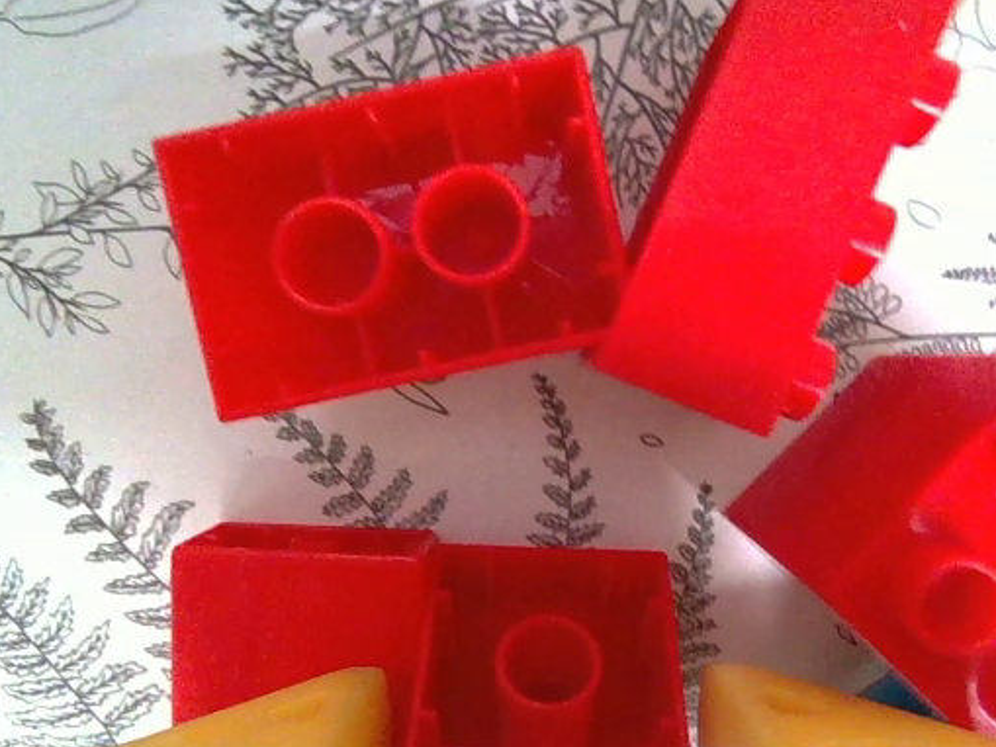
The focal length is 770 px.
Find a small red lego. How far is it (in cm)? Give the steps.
Pixel: (419, 229)
Opposite edges: (189, 283), (609, 190)
Span in the image = √((609 − 189)² + (283 − 190)²) = 430 px
Real span ≈ 4.7 cm
Distance from the camera = focal length × real span ÷ span in the image = 770 × 4.7 ÷ 430 = 8.4 cm
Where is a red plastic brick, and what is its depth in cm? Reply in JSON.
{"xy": [963, 503], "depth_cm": 7.6}
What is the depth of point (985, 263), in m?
0.106
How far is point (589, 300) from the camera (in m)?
0.084
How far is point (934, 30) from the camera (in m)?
0.073
